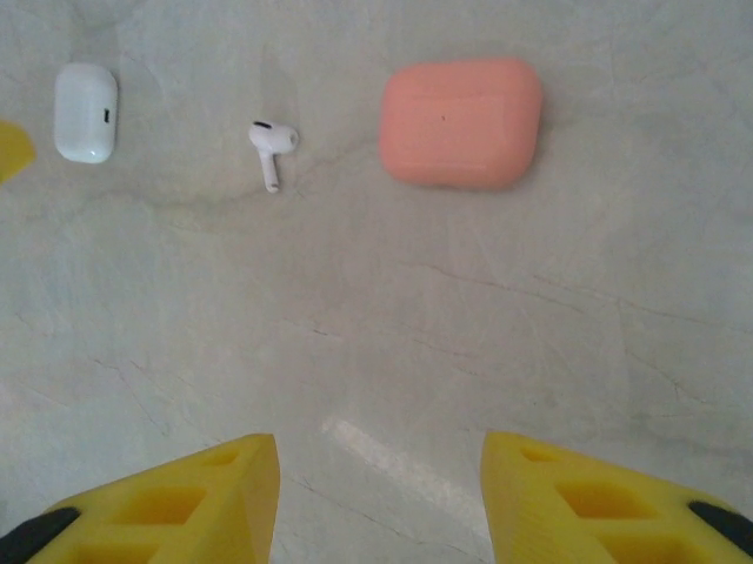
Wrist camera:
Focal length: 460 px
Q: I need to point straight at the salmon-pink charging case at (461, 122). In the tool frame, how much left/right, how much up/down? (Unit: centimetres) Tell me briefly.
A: Move the gripper 3.0 cm right and 5.2 cm up.
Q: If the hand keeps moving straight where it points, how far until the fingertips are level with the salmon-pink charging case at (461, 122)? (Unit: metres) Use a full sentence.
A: Ignoring sideways offset, the salmon-pink charging case at (461, 122) is ahead of the fingertips along the tool axis by 0.101 m.
